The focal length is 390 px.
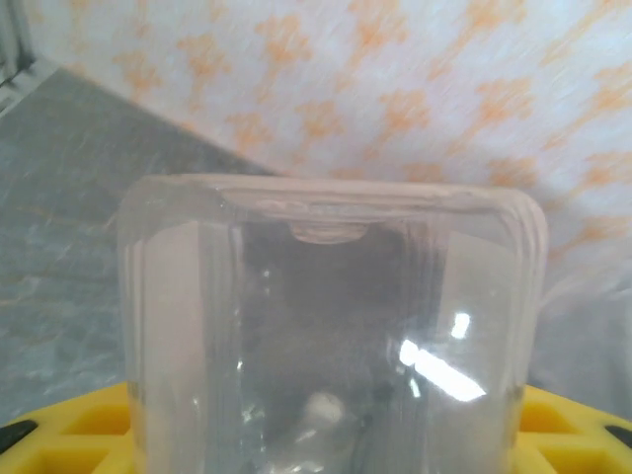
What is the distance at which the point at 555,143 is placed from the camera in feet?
1.29

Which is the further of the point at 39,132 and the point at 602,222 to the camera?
the point at 602,222

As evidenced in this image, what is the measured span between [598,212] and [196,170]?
47.3 centimetres

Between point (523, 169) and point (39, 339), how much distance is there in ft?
1.63

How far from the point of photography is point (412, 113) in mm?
406

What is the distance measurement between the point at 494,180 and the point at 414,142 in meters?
0.10

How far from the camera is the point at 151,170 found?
436mm

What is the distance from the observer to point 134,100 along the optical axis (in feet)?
1.55

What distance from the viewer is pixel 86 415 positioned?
0.212ft

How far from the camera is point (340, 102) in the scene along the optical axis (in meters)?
0.42

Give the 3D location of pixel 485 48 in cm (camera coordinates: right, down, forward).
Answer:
(15.4, -16.7, 34.0)

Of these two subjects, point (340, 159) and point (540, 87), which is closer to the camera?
point (540, 87)

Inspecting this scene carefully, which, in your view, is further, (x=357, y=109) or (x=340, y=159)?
(x=340, y=159)

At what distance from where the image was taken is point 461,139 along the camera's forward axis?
1.363 ft

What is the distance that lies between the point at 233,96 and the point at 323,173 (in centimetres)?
14.3

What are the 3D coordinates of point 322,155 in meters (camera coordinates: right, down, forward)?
(0.014, -0.101, 0.479)

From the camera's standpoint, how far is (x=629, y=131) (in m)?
0.36

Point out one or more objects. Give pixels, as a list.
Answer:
- small clear bottle (330,326)
